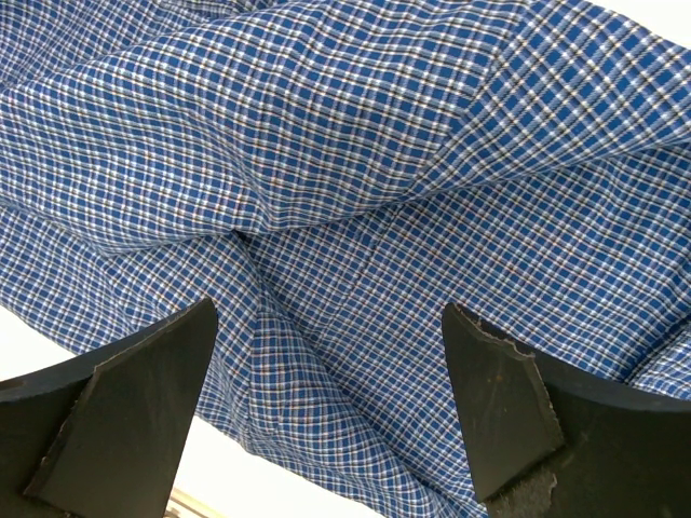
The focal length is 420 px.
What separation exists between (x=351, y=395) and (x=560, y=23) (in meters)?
0.206

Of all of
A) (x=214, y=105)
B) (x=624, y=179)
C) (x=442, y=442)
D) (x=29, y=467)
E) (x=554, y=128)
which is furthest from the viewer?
(x=442, y=442)

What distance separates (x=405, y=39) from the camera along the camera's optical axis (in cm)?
15.0

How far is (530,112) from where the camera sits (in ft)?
0.475

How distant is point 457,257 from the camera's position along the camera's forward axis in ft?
0.718

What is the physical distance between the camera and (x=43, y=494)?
0.069 meters

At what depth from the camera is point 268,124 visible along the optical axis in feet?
0.551

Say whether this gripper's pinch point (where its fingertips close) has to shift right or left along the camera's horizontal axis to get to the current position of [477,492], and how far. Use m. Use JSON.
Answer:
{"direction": "right", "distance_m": 0.042}

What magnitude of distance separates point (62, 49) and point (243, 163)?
0.466 ft

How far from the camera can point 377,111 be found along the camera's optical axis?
156 millimetres

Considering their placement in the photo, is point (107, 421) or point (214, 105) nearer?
point (107, 421)

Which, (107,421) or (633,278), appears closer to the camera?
(107,421)

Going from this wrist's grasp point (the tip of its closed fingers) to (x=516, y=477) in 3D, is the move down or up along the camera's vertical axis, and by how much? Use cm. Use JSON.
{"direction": "down", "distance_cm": 2.7}

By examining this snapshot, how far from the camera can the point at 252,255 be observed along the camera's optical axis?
244 millimetres

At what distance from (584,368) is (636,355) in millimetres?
25

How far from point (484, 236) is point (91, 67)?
0.196 metres

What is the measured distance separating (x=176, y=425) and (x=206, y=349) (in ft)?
0.099

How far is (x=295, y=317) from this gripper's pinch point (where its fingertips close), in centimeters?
9.8

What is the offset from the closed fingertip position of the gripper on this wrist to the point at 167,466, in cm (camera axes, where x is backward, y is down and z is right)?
(3.8, 3.7, -4.1)

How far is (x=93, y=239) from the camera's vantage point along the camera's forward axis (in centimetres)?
21.7

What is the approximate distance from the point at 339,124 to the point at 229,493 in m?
0.261

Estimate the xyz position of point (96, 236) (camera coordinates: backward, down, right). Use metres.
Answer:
(-0.215, -0.015, -0.128)

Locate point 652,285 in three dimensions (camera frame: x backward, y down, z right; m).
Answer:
(-0.201, 0.010, 0.147)

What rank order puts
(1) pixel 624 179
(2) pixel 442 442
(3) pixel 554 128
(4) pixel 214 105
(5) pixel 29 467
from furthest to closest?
(2) pixel 442 442, (1) pixel 624 179, (4) pixel 214 105, (3) pixel 554 128, (5) pixel 29 467

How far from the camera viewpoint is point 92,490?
3.11 inches

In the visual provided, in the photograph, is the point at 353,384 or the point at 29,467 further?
the point at 353,384

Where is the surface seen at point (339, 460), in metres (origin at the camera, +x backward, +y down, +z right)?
(-0.224, 0.104, -0.003)
